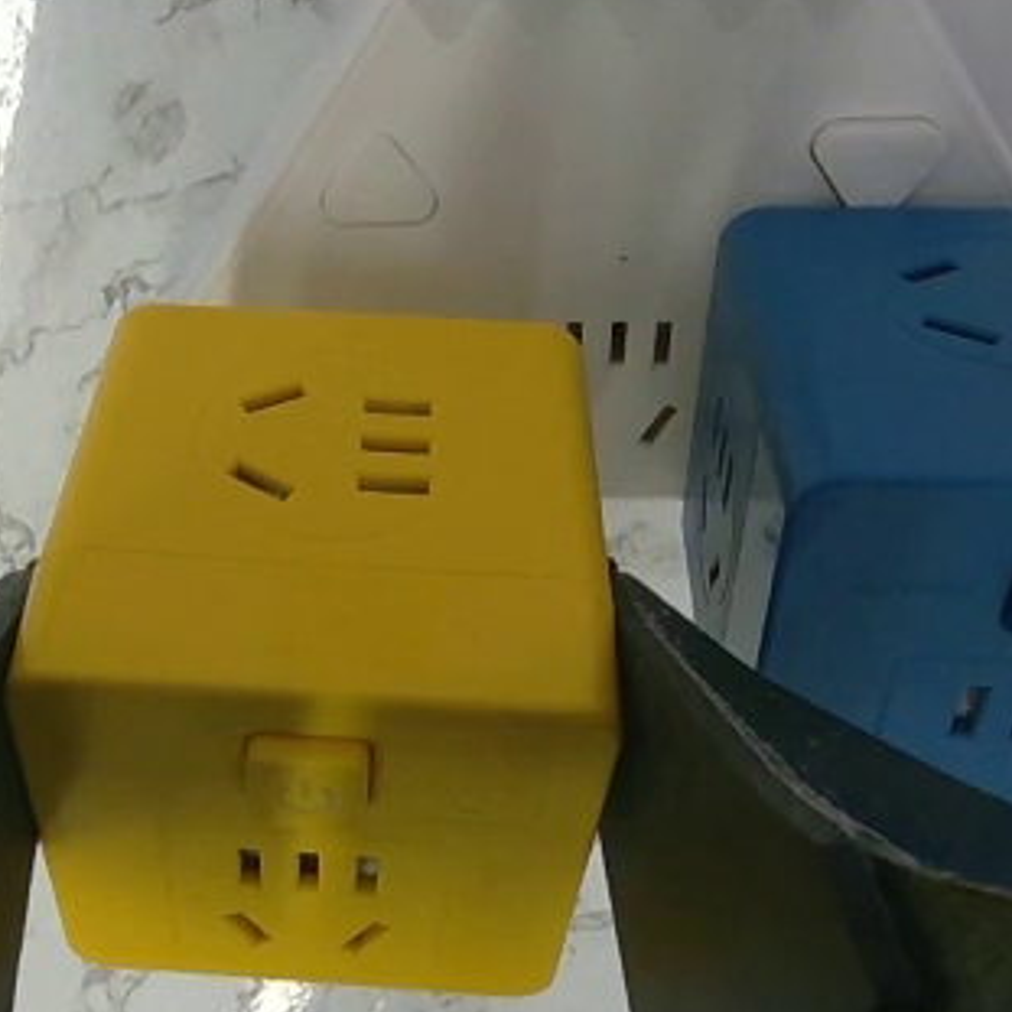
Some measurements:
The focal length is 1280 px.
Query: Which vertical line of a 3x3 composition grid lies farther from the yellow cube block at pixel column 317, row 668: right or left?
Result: right
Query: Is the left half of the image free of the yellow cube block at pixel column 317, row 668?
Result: no
